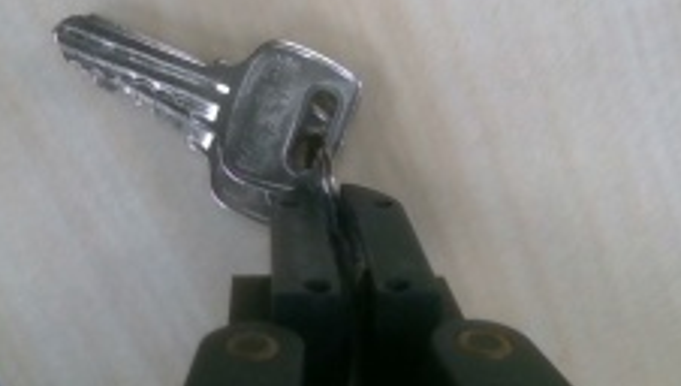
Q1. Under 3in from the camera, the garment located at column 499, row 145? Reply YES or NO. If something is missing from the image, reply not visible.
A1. not visible

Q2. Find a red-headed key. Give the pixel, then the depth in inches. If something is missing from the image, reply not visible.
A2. not visible

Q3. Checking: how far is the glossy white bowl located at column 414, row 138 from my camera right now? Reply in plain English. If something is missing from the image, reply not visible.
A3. not visible

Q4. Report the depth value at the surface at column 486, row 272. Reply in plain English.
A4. The image puts the surface at column 486, row 272 at a depth of 5.2in.

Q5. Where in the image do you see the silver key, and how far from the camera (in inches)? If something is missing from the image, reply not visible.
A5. column 236, row 110, 4.6in

